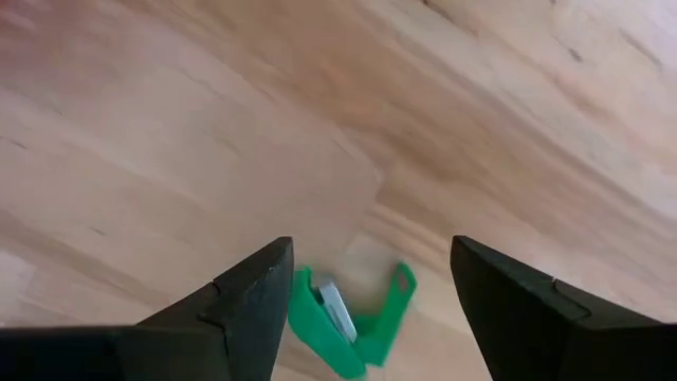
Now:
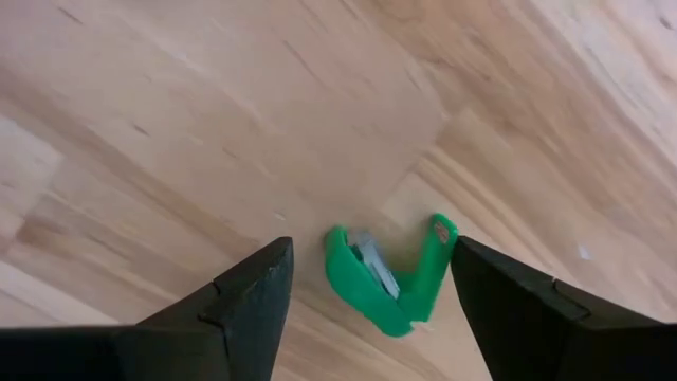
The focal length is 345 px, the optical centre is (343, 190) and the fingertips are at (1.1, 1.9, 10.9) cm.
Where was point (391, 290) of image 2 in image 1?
[349, 333]
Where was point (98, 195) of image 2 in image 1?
[71, 295]
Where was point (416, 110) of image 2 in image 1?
[350, 174]
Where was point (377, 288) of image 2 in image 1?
[334, 331]
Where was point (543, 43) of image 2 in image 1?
[459, 94]
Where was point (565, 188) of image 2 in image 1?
[512, 222]
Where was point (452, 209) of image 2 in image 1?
[405, 258]
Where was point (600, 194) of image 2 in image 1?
[549, 222]
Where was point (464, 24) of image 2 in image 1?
[379, 91]
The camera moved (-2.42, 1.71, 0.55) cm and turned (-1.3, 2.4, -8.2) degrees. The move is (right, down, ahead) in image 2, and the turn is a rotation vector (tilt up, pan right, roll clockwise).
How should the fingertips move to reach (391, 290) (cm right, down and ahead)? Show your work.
Same point in image 1: (349, 333)
Lens distortion: small
With the camera's turn undone = (349, 333) rotated by (1.3, -2.4, 8.2) degrees = (315, 322)
Parallax in x = 315 − 391 = -76 px
Pixels from centre = 315 − 343 = -28 px
Depth = (focal length × move right − pixels from centre × move ahead) ÷ parallax = (345 × (-2.42) − (-28) × 0.55) ÷ (-76) = (-834.9 − (-15.4)) ÷ (-76) = -819.5 ÷ (-76) = 10.8 cm
Right of the camera = (x − centre x) × depth ÷ focal length = (391 − 343) × 10.8 ÷ 345 = 1.5 cm
Down from the camera = (y − centre y) × depth ÷ focal length = (290 − 190) × 10.8 ÷ 345 = 3.1 cm
From the fingertips = (right, down, depth) − fingertips = (1.5, 3.1, 10.8) − (1.1, 1.9, 10.9) = (0.4, 1.2, -0.1) cm
Is that point where the fingertips would close? maybe
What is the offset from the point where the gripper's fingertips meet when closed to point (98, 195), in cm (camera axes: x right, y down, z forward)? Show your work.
Same point in image 1: (71, 295)
Lens distortion: small
With the camera's turn undone = (71, 295) rotated by (1.3, -2.4, 8.2) degrees = (36, 248)
Parallax in x = 36 − 98 = -62 px
Pixels from centre = 36 − 343 = -307 px
Depth = (focal length × move right − pixels from centre × move ahead) ÷ parallax = (345 × (-2.42) − (-307) × 0.55) ÷ (-62) = (-834.9 − (-168.85)) ÷ (-62) = -666.05 ÷ (-62) = 10.7 cm
Right of the camera = (x − centre x) × depth ÷ focal length = (98 − 343) × 10.7 ÷ 345 = -7.6 cm
Down from the camera = (y − centre y) × depth ÷ focal length = (195 − 190) × 10.7 ÷ 345 = 0.2 cm
From the fingertips = (right, down, depth) − fingertips = (-7.6, 0.2, 10.7) − (1.1, 1.9, 10.9) = (-8.7, -1.7, -0.2) cm
Is that point where the fingertips would close? no
